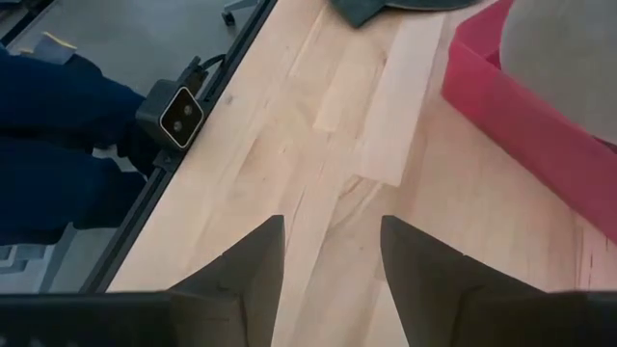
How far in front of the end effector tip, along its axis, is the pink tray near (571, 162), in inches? 4.7 inches forward.
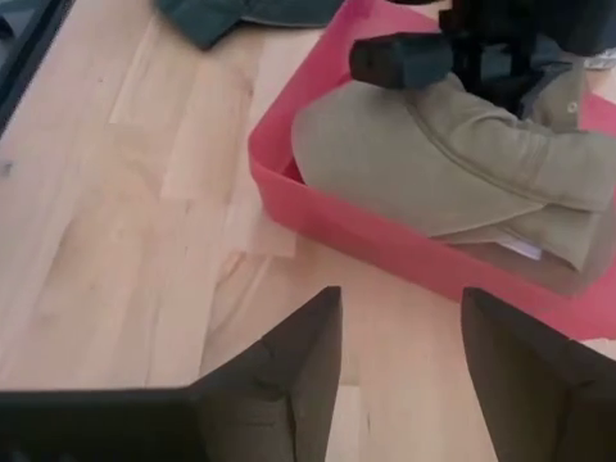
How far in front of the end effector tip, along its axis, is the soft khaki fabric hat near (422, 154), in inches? 5.3 inches forward.
